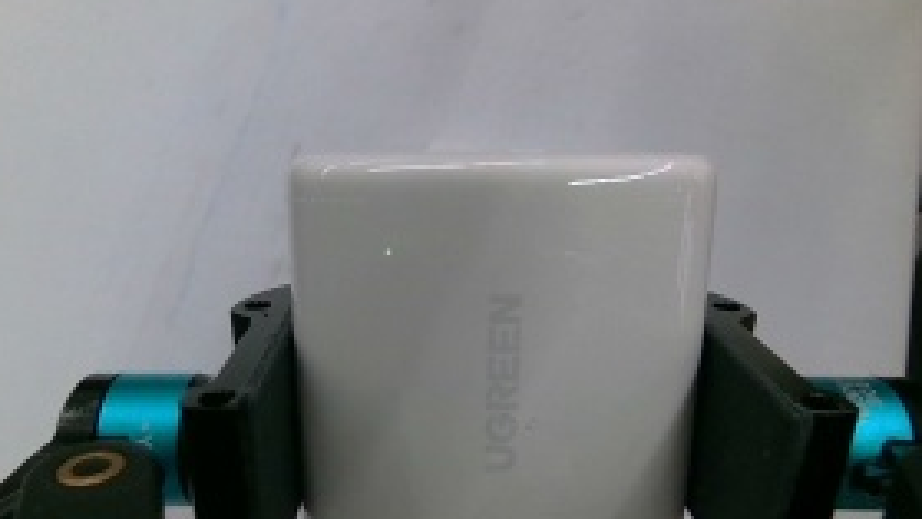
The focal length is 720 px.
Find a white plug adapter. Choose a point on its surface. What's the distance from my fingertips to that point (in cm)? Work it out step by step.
Where the fingertips would meet: at (481, 381), depth ≈ 11.4 cm
White plug adapter: at (500, 276), depth ≈ 8.2 cm
Ahead = object depth - fingertip depth = 8.2 - 11.4 = -3.2 cm
Right of the fingertips ≈ 0.0 cm
Down from the fingertips ≈ -1.4 cm
Total distance = √(ahead² + right² + down²) = √((-3.2)² + 0.0² + (-1.4)²) = 3.5 cm
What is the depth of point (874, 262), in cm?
32.2
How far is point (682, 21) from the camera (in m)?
0.358
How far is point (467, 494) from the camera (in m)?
0.090
